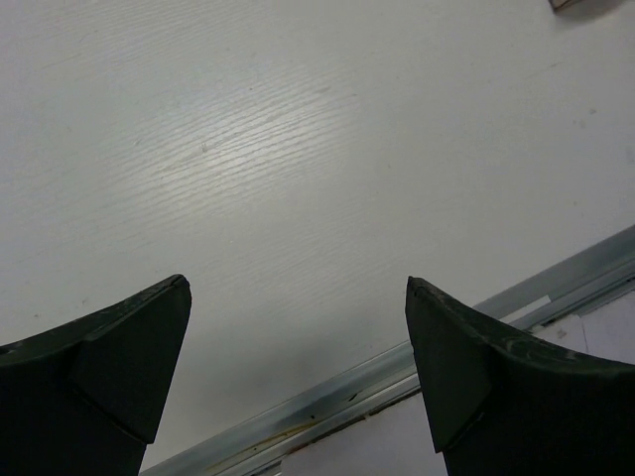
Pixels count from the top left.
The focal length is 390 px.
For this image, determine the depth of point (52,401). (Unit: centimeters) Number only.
7.2
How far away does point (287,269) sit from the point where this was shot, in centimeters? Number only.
30.1
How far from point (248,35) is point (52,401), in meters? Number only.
0.293
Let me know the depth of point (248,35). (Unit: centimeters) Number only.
29.7
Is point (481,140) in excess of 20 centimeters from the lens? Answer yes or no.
Yes
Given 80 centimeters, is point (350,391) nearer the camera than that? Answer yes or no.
Yes
